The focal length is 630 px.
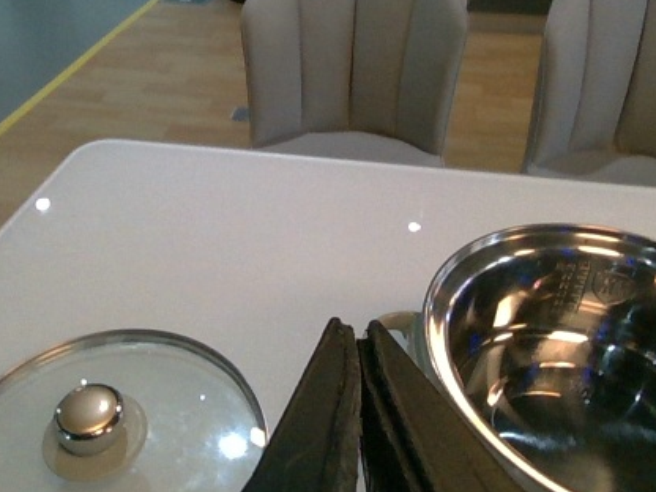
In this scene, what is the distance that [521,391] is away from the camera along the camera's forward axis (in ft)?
1.571

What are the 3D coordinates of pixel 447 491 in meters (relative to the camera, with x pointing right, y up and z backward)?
(0.012, -0.025, -0.067)

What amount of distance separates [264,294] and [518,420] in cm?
26.3

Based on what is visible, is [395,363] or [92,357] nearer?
[395,363]

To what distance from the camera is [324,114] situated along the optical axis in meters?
1.508

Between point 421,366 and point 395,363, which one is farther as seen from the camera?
point 421,366

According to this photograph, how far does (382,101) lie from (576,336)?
42.16 inches

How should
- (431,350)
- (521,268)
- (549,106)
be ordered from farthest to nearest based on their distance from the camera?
(549,106)
(521,268)
(431,350)

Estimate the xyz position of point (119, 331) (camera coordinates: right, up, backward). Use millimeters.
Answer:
(-183, -75, -547)

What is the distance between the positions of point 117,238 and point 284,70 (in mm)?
826

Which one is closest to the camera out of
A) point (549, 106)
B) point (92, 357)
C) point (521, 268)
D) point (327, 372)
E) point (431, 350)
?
point (327, 372)

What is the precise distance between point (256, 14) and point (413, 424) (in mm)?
1333

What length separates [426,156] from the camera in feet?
4.710

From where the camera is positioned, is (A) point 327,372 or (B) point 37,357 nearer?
(A) point 327,372

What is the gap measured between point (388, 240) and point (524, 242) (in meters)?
0.250

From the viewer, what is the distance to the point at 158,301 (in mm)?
605

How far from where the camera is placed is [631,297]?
461mm

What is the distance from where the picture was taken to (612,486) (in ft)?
1.412

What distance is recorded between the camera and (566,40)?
4.147ft

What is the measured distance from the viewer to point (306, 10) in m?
1.356

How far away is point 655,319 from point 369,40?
1086 mm

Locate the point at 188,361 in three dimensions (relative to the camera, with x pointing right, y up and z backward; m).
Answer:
(-0.118, -0.097, -0.532)

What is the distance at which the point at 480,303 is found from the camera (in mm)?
451
